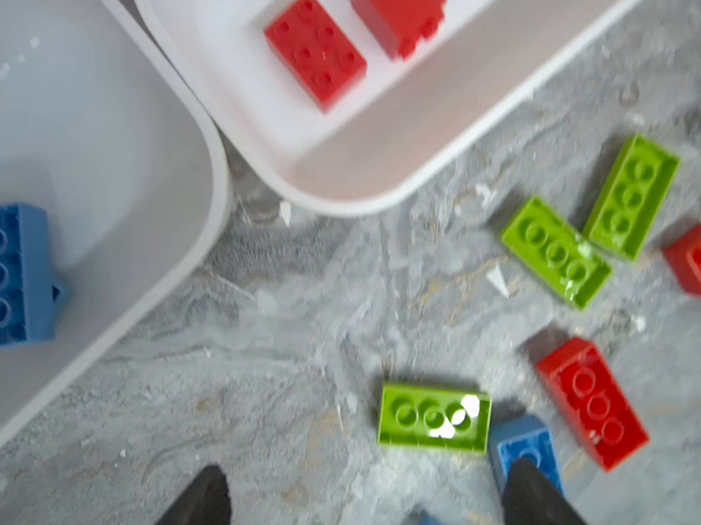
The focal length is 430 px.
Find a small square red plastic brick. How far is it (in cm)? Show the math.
Pixel: (316, 52)
Opposite edges: (284, 12), (348, 89)
Size in the image = √((348 - 284)² + (89 - 12)²) = 100 px
Physical size ≈ 4.9 cm
Distance = focal length × physical size / size in the image = 430 × 4.9 / 100 = 21.1 cm
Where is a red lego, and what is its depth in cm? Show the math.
Pixel: (590, 399)
Opposite edges: (560, 347), (625, 459)
Size in the image = √((625 - 560)² + (459 - 347)²) = 129 px
Physical size ≈ 7.0 cm
Distance = focal length × physical size / size in the image = 430 × 7.0 / 129 = 23.3 cm
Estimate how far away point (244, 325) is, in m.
0.25
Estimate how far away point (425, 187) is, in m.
0.25
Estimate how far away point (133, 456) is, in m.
0.24
